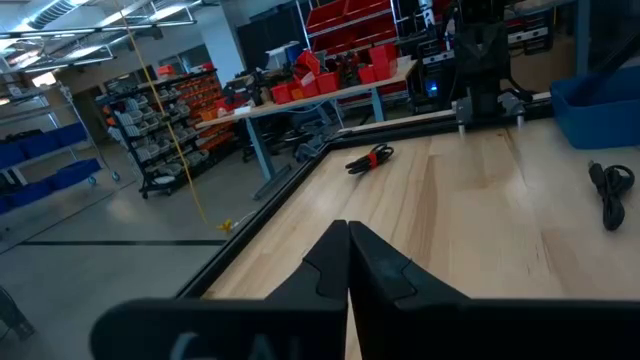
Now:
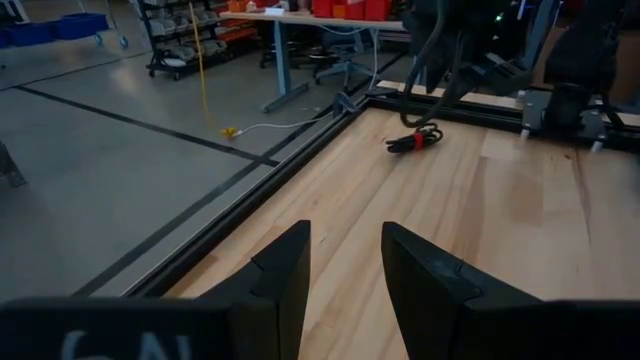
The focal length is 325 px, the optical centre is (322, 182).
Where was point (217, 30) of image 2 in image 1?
[197, 142]
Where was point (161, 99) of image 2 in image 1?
[157, 216]
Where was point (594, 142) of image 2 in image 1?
[517, 117]
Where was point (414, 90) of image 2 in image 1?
[366, 127]
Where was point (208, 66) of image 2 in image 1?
[196, 175]
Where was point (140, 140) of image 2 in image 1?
[143, 258]
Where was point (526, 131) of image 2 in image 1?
[462, 126]
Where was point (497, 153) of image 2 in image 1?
[442, 149]
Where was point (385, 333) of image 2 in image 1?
hidden
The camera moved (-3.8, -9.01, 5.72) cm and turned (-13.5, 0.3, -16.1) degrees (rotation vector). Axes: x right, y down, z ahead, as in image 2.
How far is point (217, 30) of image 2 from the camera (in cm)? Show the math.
Same point in image 1: (197, 142)
Lens distortion: small
With the camera's turn undone = (197, 142) rotated by (13.5, -0.3, 16.1) degrees = (214, 24)
Disparity in y = 24 - 30 = -6 px, too small to triangulate
Estimated depth ≈ 425.3 cm
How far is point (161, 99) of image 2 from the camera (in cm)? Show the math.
Same point in image 1: (157, 216)
Lens distortion: small
With the camera's turn undone = (157, 216) rotated by (13.5, -0.3, 16.1) degrees = (159, 91)
Disparity in y = 91 - 99 = -8 px, too small to triangulate
Estimated depth ≈ 323.6 cm
